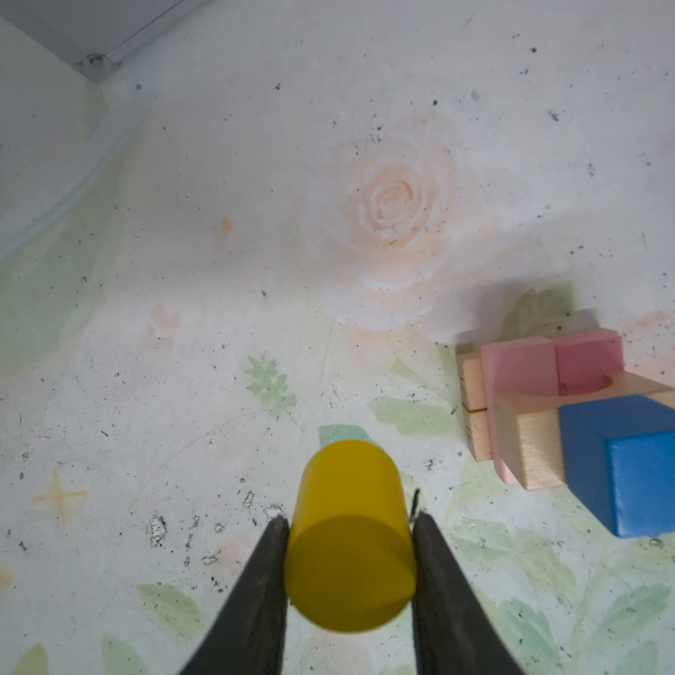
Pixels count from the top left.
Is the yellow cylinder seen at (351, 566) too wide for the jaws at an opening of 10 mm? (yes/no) yes
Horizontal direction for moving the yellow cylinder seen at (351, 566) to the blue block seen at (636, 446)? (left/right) right
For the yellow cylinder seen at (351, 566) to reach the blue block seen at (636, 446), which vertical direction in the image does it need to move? up
